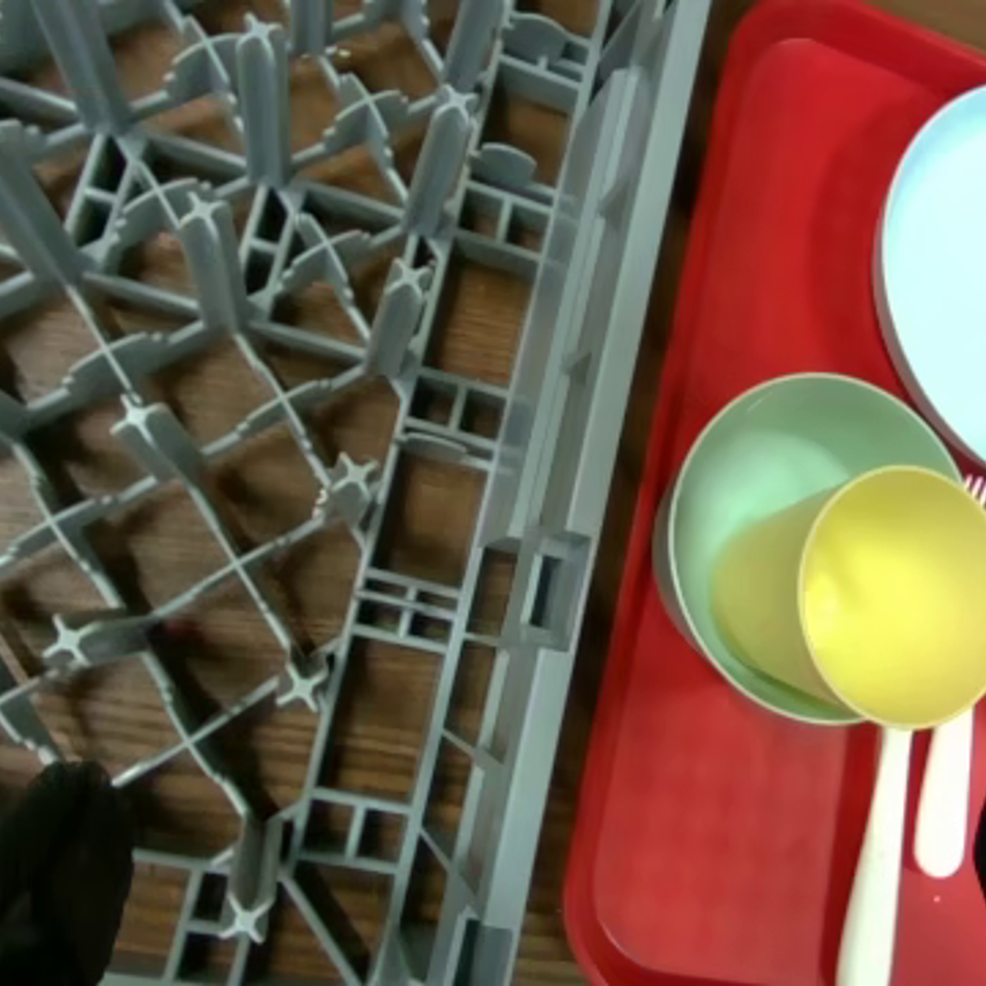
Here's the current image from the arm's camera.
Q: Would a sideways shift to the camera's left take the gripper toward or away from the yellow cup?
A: Away from.
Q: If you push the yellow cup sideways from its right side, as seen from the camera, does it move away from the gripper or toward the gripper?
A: Toward the gripper.
